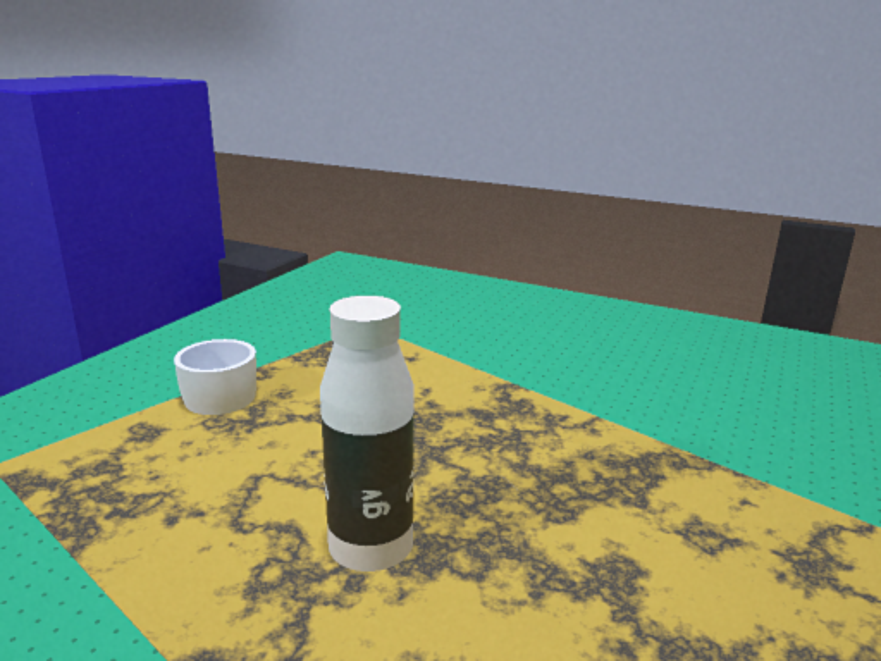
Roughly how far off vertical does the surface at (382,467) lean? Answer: 0°
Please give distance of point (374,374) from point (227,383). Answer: 19.3cm
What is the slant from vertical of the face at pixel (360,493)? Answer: 0°
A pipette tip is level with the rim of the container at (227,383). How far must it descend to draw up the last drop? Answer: 2.7cm
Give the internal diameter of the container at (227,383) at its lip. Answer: 4.6cm
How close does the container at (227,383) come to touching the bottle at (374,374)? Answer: 14.0cm
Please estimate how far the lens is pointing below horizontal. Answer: 23°
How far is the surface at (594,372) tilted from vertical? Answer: 90°
